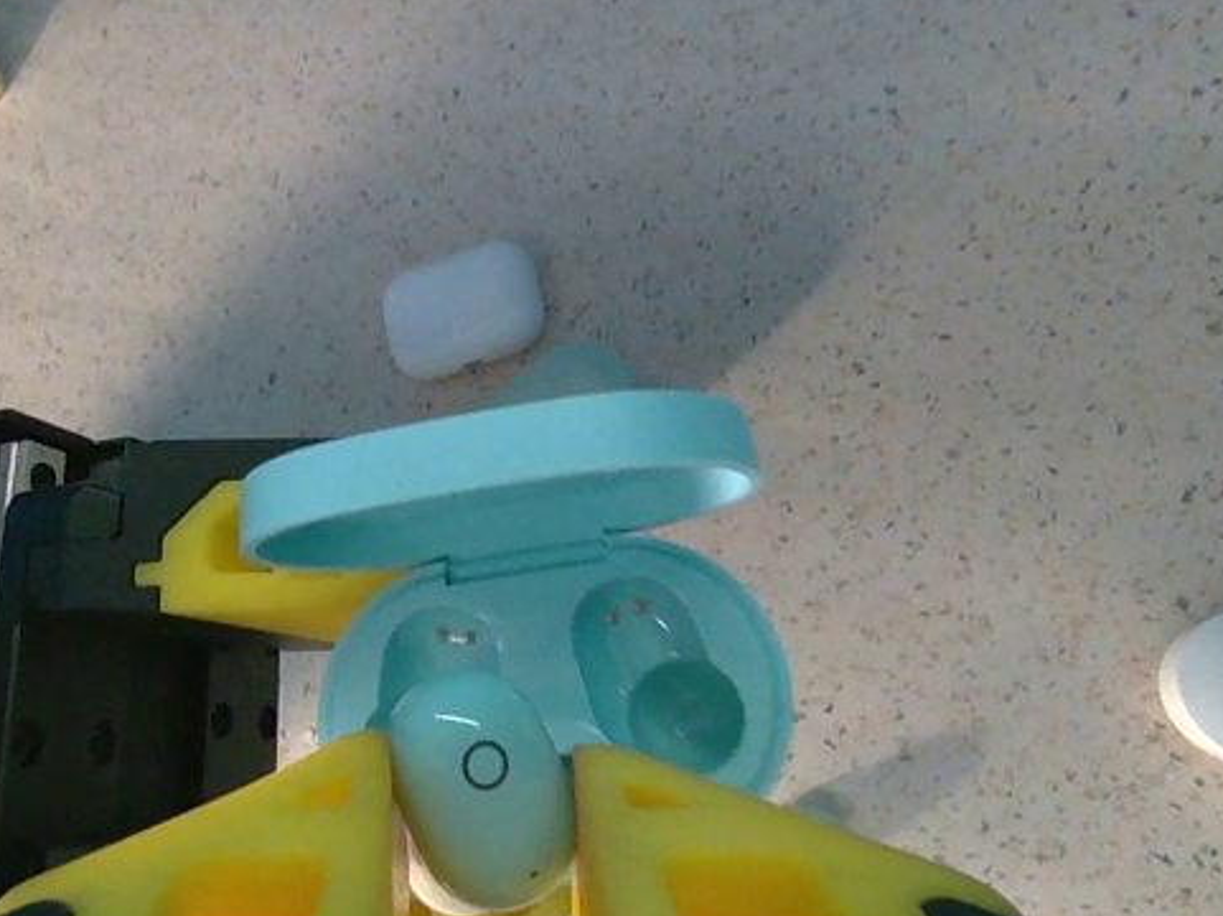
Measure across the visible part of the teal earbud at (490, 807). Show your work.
Real span ≈ 2.0 cm
Endpoints: (446, 675), (523, 904)
Apparent span = √((523 - 446)² + (904 - 675)²) = 242 px
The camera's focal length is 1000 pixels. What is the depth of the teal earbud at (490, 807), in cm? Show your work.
Distance = focal length × real span / apparent span = 1000 × 2.0 / 242 = 8.3 cm
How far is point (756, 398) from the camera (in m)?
0.336
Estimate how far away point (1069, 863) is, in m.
0.268
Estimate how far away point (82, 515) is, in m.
0.147
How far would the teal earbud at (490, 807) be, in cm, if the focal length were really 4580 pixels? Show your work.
Distance = focal length × real span / apparent span = 4580 × 2.0 / 242 = 37.9 cm
